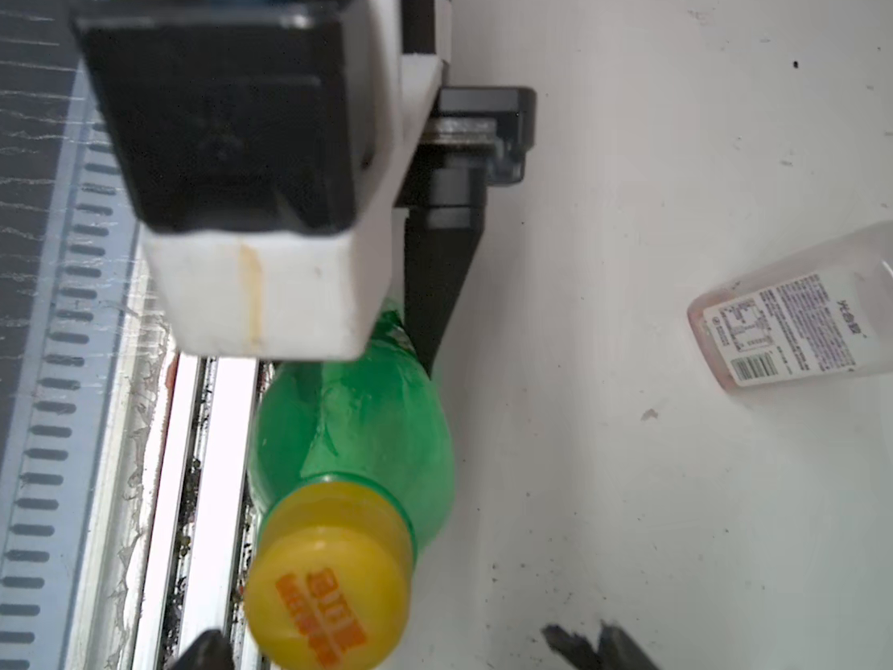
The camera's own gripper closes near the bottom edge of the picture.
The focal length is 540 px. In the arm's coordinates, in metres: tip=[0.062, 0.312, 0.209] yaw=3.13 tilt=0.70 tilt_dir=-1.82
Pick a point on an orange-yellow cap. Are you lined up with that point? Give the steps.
Orange-yellow cap: pixel (325, 606)
Spot straight below the gripper: (340, 533)
Offset right in the image ≈ -0.016 m
Offset up in the image ≈ 0.009 m (measured in the arm's xy plane; from this camera angle, the point appears below the landing spot)
Image right, in the arm's axes = (cos(yaw), sin(yaw)) = (cos(3.13), sin(3.13)) = (-1.000, 0.012)
Image up, in the arm's axes = (-sin(yaw), cos(yaw)) = (-0.012, -1.000)
Move = offset right × image right + offset up × image up = -0.016 × (-1.000, 0.012) + 0.009 × (-0.012, -1.000) = (0.016, -0.009) m
New position = tip + move = (0.062, 0.312) + (0.016, -0.009) = (0.078, 0.303) m
Length of the move = √(0.016² + (-0.009)²) = 0.018 m
Lined up (within 0.02 m)? 0.018 < 0.02, so yes
